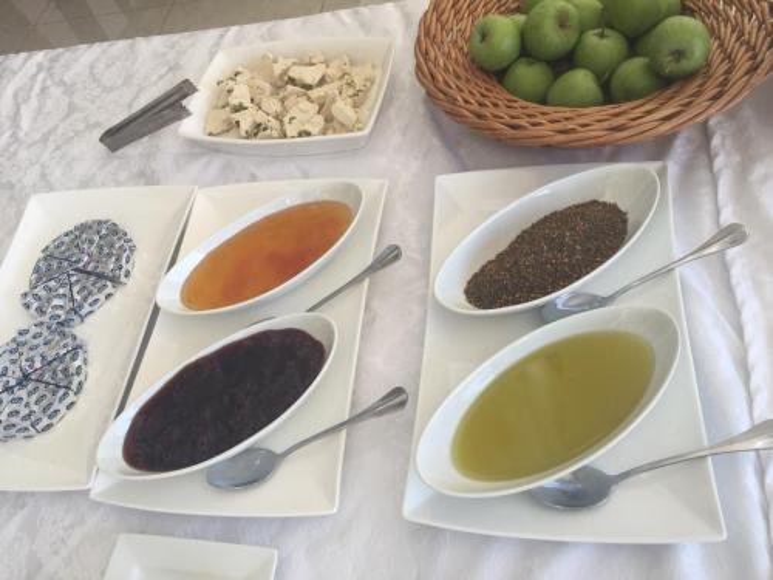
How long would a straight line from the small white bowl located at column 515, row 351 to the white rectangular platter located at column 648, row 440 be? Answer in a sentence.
As the crow flies, the small white bowl located at column 515, row 351 to the white rectangular platter located at column 648, row 440 is 125 mm.
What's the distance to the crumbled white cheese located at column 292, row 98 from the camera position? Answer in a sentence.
The camera sees the crumbled white cheese located at column 292, row 98 at a depth of 1046 mm.
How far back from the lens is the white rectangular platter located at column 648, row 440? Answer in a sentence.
In this image, the depth of the white rectangular platter located at column 648, row 440 is roughly 704 mm.
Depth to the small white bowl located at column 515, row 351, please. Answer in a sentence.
From the viewpoint of this photo, the small white bowl located at column 515, row 351 is 748 mm away.
